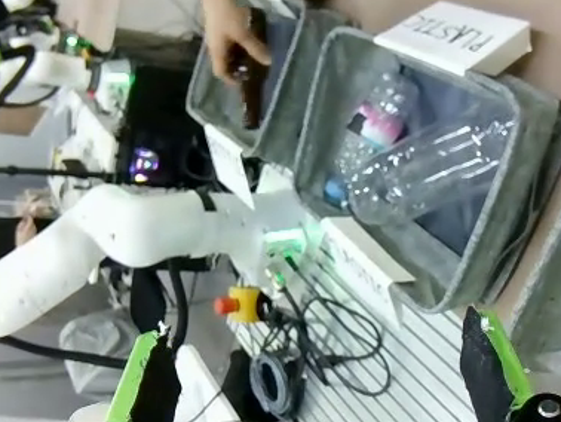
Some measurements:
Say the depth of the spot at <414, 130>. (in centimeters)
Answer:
The camera is 59.0 cm from the spot at <414, 130>.
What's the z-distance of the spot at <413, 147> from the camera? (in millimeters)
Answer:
It's 558 mm away.
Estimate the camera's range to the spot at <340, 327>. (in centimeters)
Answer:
About 96.7 cm from the camera.
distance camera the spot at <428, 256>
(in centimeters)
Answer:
The spot at <428, 256> sits about 57.5 cm away.
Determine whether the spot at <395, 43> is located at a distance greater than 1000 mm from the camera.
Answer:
nope
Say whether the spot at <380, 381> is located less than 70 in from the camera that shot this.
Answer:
yep
